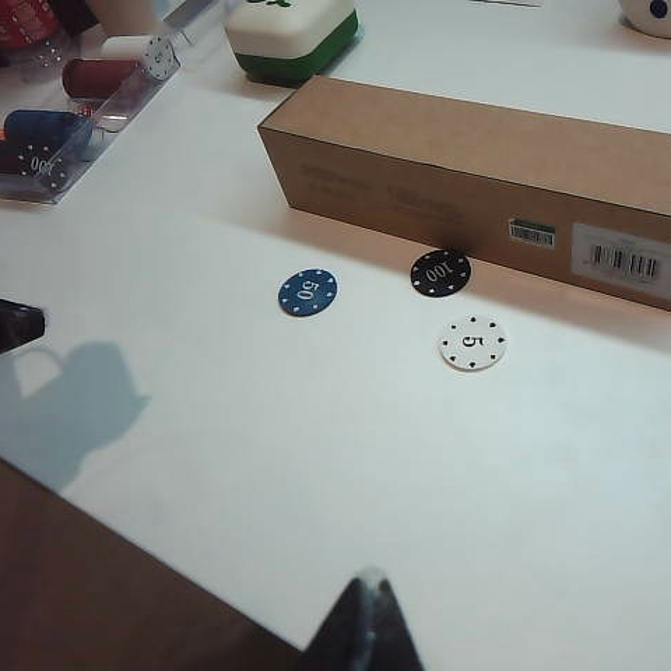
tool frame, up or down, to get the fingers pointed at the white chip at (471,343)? Down.
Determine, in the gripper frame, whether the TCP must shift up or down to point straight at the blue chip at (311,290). Down.
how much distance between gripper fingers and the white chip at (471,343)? 27.4 cm.
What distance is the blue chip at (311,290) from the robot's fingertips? 32.9 cm.
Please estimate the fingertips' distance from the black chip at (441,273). 31.6 cm.
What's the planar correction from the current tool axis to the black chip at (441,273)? 1.0 cm to the right and 9.6 cm down.
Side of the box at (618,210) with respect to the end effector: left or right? Right.
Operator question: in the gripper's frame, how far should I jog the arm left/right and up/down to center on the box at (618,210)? 10.0 cm to the right and 3.4 cm down.
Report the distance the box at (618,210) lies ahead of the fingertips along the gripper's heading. 25.0 cm.
